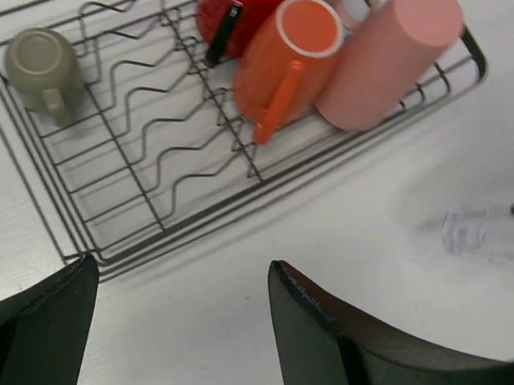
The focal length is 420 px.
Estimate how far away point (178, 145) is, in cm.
43.2
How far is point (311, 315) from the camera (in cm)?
9.6
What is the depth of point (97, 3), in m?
0.44
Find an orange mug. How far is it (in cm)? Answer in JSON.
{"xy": [290, 55], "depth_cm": 33.1}
